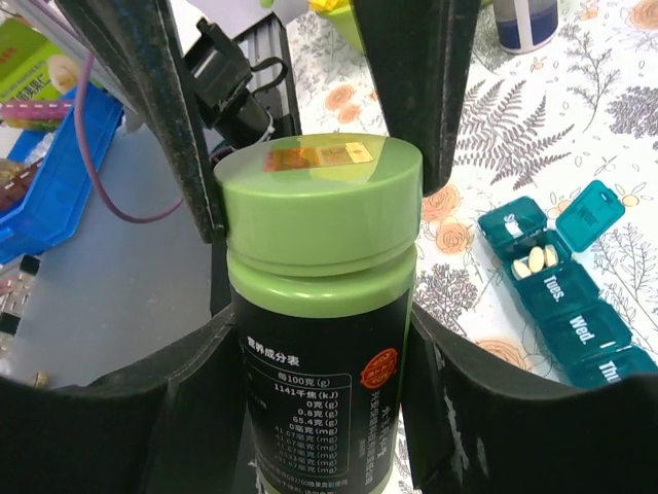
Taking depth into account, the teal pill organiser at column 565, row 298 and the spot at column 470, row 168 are 0.147 m apart.
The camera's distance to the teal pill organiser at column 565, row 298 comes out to 0.235 m.
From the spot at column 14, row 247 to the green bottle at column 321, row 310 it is 0.761 m.
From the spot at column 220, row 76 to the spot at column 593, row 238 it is 0.358 m.
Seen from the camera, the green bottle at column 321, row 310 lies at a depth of 0.086 m.
